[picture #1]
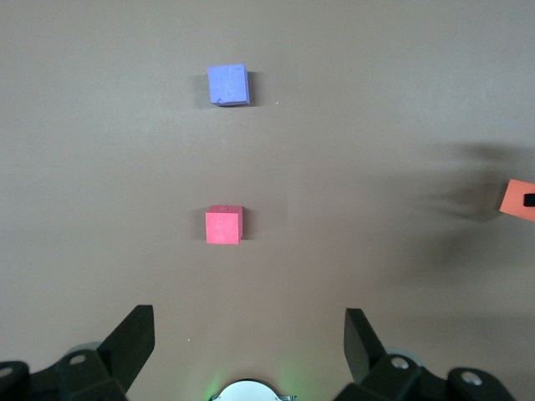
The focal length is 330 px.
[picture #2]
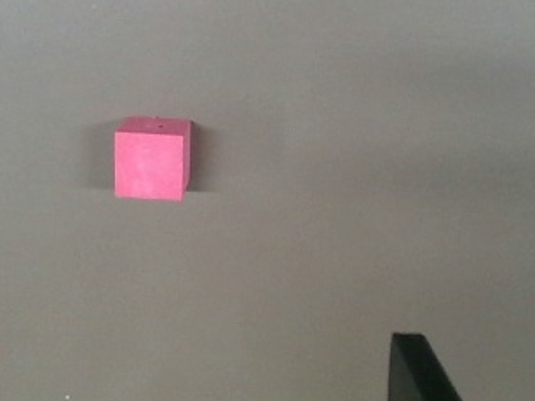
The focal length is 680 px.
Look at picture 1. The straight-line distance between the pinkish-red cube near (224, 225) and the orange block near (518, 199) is 0.519 m.
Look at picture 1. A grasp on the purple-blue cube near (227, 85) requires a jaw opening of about 0.066 m.
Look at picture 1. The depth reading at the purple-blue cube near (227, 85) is 0.540 m.
